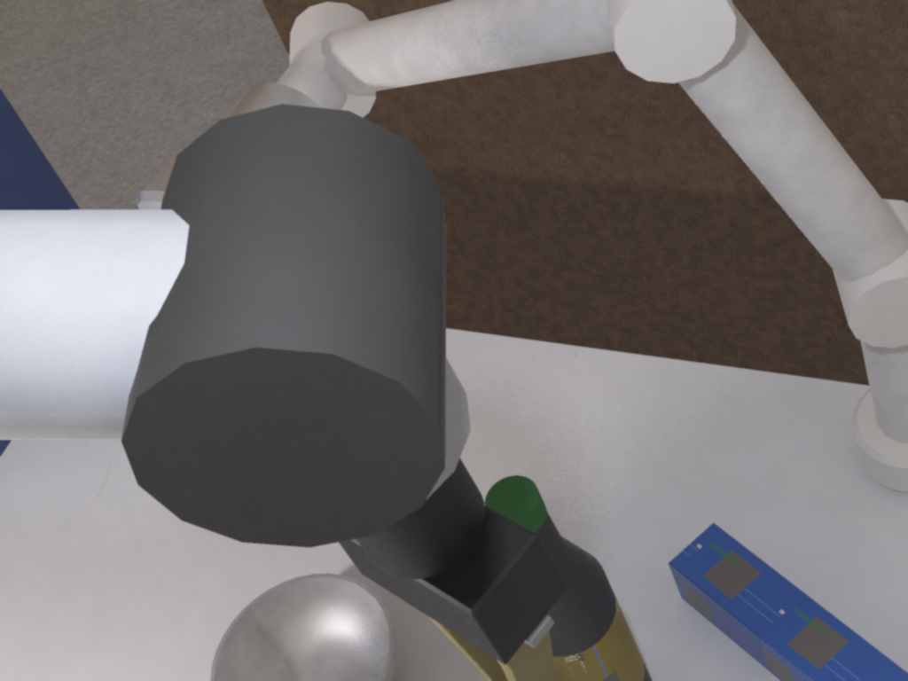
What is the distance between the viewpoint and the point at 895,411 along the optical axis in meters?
1.055

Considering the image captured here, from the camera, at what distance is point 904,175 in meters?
1.484

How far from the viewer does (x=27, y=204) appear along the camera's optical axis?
1.374 meters

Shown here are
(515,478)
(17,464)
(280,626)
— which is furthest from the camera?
(17,464)

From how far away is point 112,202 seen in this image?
2.709m

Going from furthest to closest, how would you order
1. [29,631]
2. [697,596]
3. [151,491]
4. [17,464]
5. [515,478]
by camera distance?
[17,464] > [29,631] > [697,596] > [515,478] > [151,491]

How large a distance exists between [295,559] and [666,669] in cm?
29.8

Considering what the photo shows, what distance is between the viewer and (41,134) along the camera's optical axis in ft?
9.511

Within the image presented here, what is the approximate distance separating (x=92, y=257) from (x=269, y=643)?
646mm

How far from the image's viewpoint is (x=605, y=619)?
3.126 feet

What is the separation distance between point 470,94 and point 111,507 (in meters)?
0.574

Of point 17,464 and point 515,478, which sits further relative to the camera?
point 17,464

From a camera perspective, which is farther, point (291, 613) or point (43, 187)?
point (43, 187)

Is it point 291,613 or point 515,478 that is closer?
point 515,478

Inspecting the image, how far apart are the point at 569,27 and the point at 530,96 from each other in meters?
0.729

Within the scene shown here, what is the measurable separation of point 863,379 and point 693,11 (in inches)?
39.62

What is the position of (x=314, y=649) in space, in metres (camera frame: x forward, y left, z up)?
(1.152, 0.096, -0.213)

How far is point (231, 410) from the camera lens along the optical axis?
52.8cm

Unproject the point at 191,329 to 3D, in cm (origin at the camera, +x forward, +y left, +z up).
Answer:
(52.0, 8.2, 0.3)

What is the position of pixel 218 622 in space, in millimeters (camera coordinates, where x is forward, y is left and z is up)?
(1199, 169, -203)

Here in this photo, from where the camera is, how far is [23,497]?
1.343 m

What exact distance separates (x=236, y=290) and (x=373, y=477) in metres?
0.079

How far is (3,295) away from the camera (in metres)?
0.546
